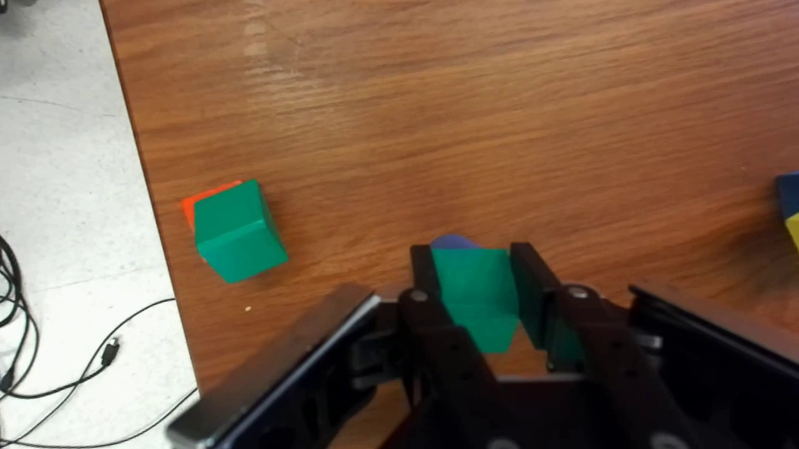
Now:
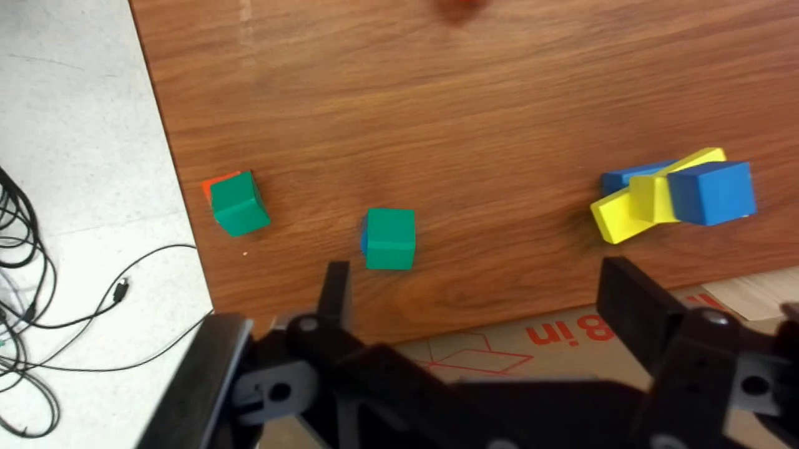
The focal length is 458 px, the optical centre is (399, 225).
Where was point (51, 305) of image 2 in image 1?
[31, 371]
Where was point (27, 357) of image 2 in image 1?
[2, 432]
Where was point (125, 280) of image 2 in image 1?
[115, 341]
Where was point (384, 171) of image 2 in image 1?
[455, 181]
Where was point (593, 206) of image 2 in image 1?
[789, 217]
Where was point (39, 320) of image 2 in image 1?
[16, 389]
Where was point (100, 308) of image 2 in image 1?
[86, 373]
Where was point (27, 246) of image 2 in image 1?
[8, 303]
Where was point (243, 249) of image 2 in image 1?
[245, 302]
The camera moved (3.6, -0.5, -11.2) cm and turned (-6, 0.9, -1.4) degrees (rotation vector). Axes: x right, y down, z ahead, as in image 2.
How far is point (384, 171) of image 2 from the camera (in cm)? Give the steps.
In image 1: (455, 181)
Lens distortion: small
Corrected for the turn = (455, 181) rotated by (6, -0.9, 1.4) degrees = (450, 133)
Parallax in x = 450 - 384 = 66 px
Pixels from centre = 450 - 399 = 51 px
Depth = (focal length * move right - pixels from centre * move ahead) / parallax = (458 * 3.6 - 51 * (-11.2)) / 66 = (1648.8 - (-571.2)) / 66 = 2220 / 66 = 33.6 cm
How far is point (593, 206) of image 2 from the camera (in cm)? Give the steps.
In image 1: (789, 217)
Lens distortion: small
Corrected for the turn = (789, 217) rotated by (6, -0.9, 1.4) degrees = (780, 179)
Parallax in x = 780 - 593 = 187 px
Pixels from centre = 780 - 399 = 381 px
Depth = (focal length * move right - pixels from centre * move ahead) / parallax = (458 * 3.6 - 381 * (-11.2)) / 187 = (1648.8 - (-4267.2)) / 187 = 5916 / 187 = 31.6 cm
